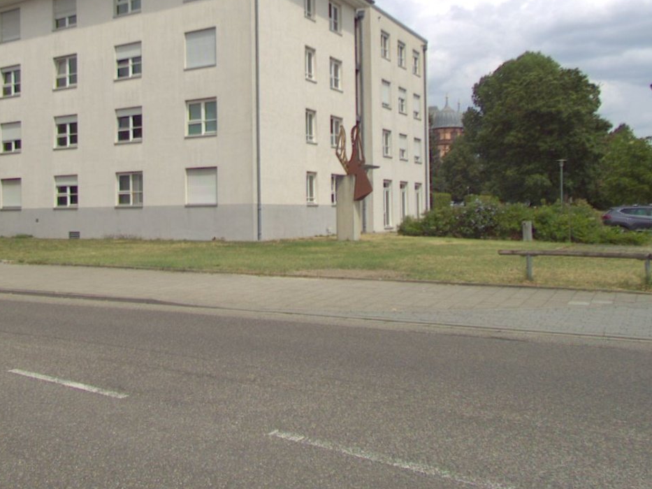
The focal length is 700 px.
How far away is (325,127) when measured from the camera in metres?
32.4

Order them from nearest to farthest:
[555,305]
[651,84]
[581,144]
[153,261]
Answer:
[555,305], [651,84], [153,261], [581,144]

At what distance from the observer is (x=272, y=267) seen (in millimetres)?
16823

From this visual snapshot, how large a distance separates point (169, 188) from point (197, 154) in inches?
76.0

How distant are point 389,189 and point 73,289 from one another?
28.7m

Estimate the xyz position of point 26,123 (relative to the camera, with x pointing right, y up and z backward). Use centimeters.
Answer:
(-1412, 550, -3102)

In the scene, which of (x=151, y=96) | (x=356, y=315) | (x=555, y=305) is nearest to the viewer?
(x=356, y=315)

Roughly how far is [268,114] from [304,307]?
17.0 meters

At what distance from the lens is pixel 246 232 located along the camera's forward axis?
2636 centimetres

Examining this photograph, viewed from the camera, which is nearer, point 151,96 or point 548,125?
point 151,96

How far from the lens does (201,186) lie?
27282mm

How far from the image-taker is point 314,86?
103 ft

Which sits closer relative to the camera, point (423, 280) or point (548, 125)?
point (423, 280)

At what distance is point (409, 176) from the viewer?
143ft

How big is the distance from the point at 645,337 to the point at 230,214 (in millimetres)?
19106

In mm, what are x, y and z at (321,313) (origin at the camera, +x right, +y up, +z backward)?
(-90, -1022, -10920)

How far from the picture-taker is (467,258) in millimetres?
20753

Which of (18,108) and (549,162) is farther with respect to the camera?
(549,162)

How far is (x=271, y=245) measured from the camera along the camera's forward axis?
25429mm

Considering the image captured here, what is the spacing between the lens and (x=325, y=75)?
32360 millimetres

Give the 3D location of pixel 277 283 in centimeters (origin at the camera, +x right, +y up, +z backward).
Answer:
(-102, -80, -1462)

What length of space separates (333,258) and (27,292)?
8504 mm

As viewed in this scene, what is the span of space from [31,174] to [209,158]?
33.2 feet
